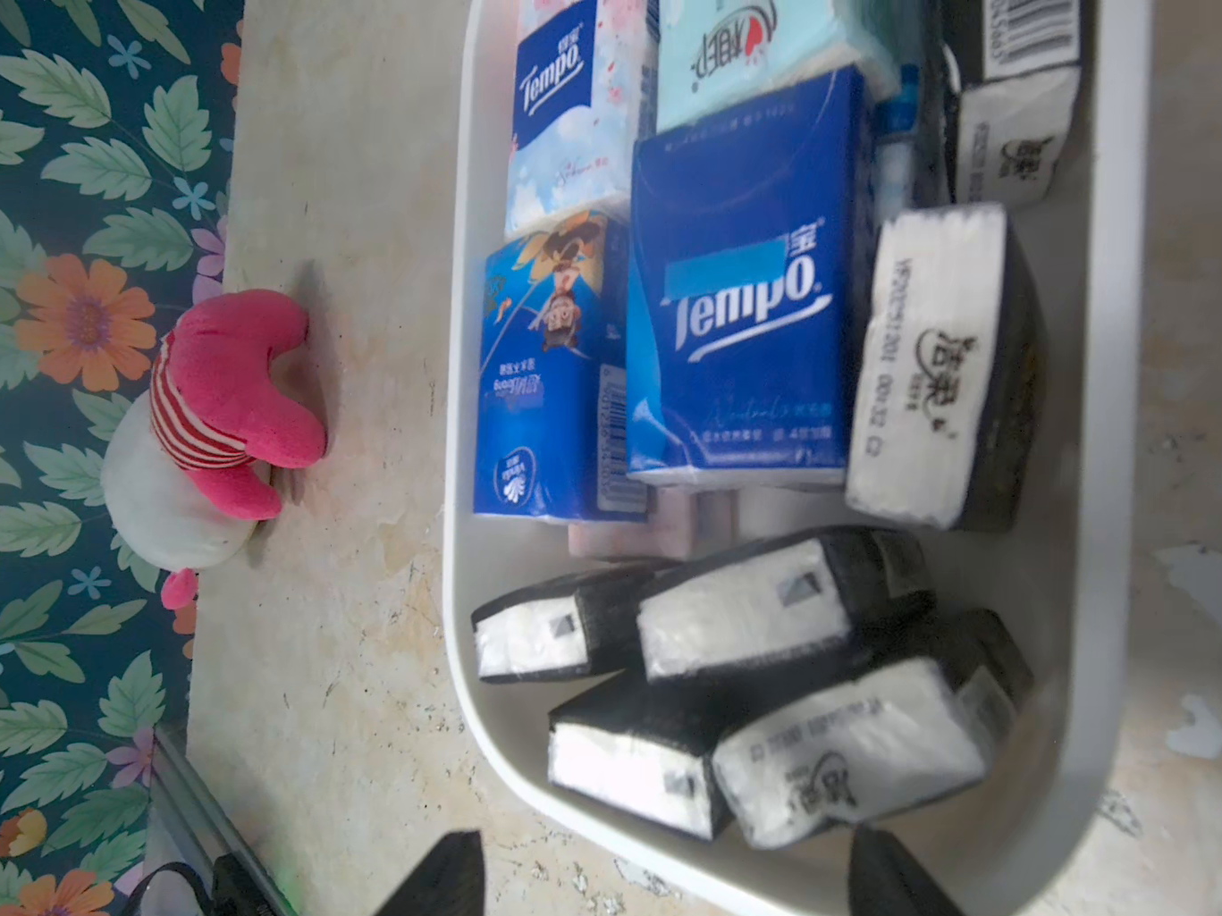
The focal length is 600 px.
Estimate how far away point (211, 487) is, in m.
0.365
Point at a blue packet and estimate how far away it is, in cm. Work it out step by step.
Location: (552, 373)
Opposite edges: (560, 224), (560, 520)
Apparent size = 520 - 224 = 296 px
True size ≈ 7.1 cm
Depth = focal length * true size / apparent size = 600 * 7.1 / 296 = 14.4 cm
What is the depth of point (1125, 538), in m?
0.081
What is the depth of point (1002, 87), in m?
0.108
